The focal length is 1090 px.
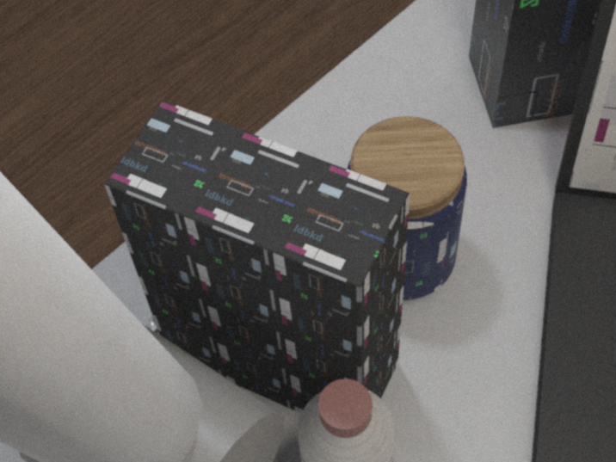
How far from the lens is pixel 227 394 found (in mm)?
600

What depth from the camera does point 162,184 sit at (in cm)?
58.6

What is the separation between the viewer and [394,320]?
2.236ft

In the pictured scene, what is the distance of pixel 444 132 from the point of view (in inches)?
28.00

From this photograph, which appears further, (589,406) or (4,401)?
(589,406)

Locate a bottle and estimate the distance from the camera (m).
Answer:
(347,439), 0.613 m

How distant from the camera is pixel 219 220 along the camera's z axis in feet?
1.877

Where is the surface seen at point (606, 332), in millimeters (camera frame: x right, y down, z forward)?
(207, 70, 756)

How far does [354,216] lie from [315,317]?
68 millimetres

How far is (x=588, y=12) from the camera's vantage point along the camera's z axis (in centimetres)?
76.4

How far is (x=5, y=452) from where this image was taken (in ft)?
2.434

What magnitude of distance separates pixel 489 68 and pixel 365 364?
30.2 cm

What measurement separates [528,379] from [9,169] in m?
1.176

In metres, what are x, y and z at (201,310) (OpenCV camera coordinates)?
(-0.066, 0.049, 0.674)

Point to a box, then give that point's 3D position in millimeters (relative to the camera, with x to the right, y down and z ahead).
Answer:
[263,256], at (-23, 14, 571)

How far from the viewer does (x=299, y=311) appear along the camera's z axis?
606 mm

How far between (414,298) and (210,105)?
1.053 m

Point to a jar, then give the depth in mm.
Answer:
(430, 186), 690 mm

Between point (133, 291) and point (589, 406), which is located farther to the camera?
point (133, 291)
